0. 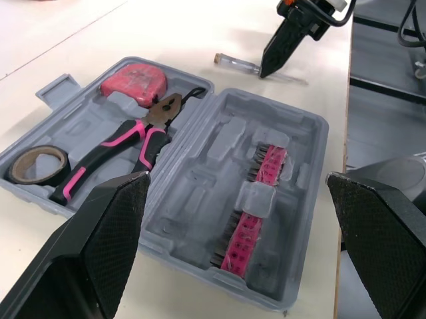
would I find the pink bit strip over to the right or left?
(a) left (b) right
a
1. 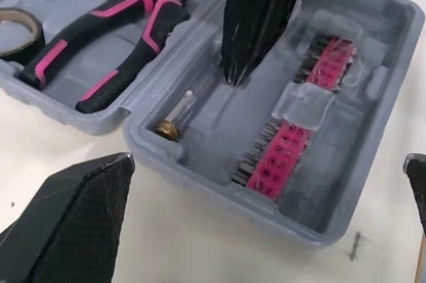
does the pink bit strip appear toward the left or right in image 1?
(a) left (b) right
b
